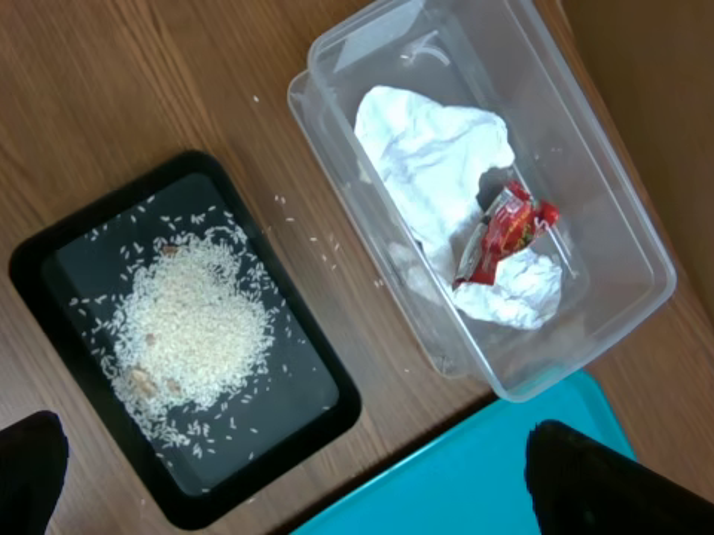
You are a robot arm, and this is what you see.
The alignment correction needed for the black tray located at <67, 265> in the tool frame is 0.198 m left and 0.104 m down.
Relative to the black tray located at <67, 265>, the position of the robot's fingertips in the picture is lower.
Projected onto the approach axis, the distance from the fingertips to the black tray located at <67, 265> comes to 0.297 m.
